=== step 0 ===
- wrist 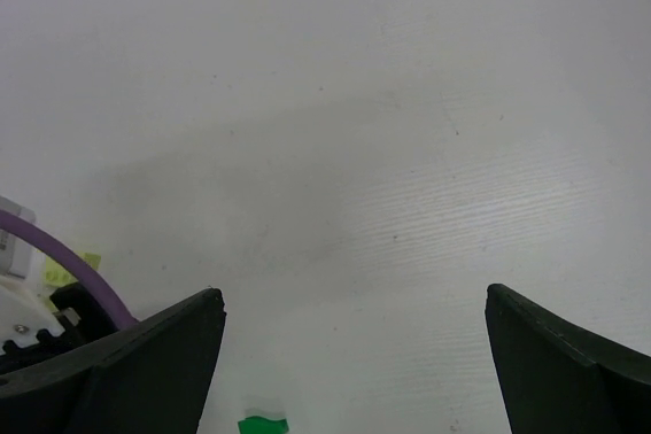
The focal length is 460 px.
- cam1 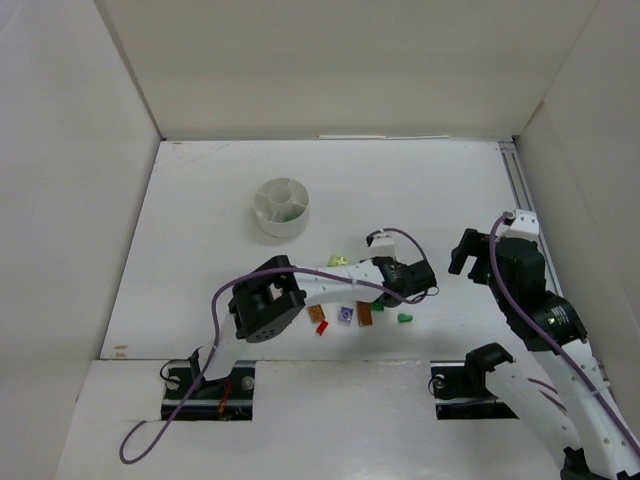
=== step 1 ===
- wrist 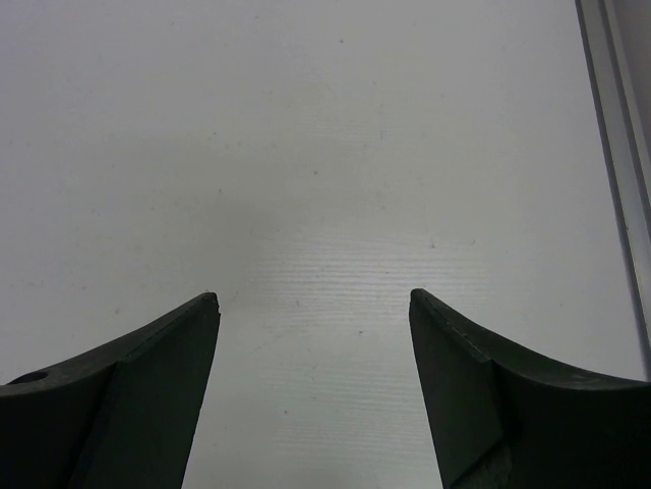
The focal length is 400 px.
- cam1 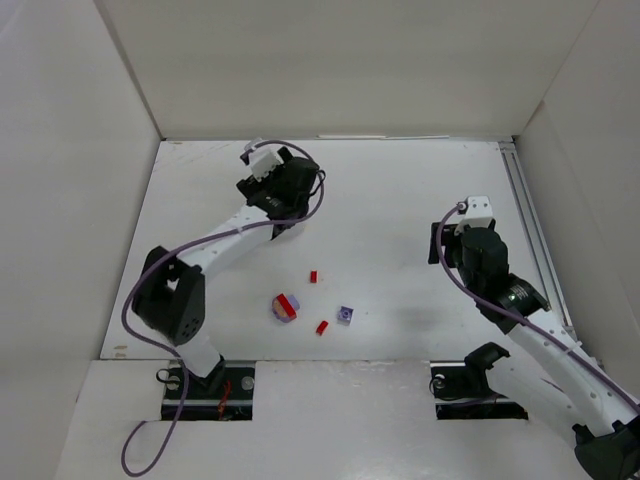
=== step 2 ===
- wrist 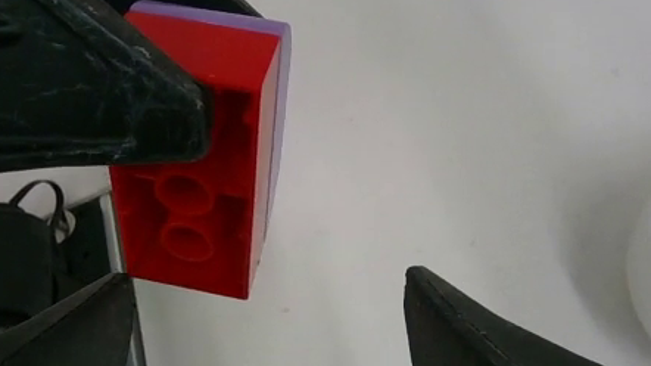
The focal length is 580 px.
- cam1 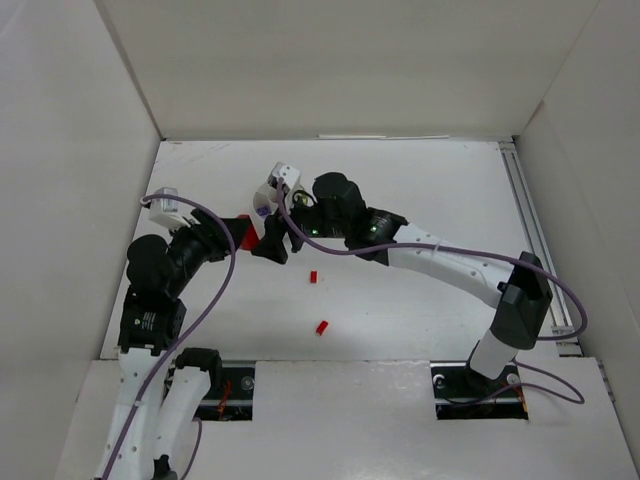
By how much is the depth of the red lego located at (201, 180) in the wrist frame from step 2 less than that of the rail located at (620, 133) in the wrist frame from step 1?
0.293 m
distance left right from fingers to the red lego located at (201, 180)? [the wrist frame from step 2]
left: 0.013 m
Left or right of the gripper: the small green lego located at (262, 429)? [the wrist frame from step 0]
left
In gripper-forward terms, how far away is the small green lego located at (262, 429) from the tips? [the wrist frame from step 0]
0.024 m
